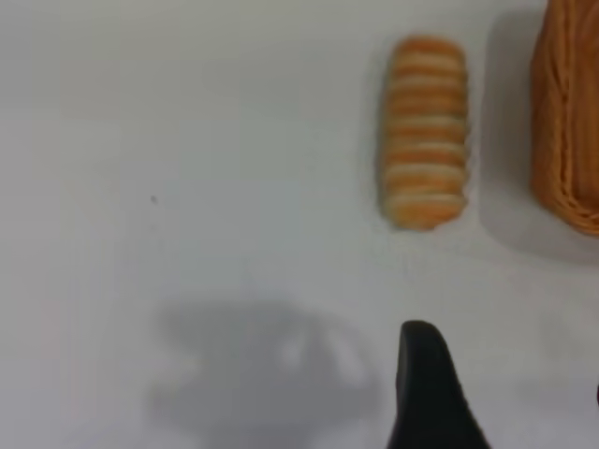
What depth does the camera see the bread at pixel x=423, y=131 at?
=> 40.4 centimetres
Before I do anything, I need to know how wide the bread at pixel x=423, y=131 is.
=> 6.3 centimetres
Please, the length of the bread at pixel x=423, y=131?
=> 14.3 centimetres
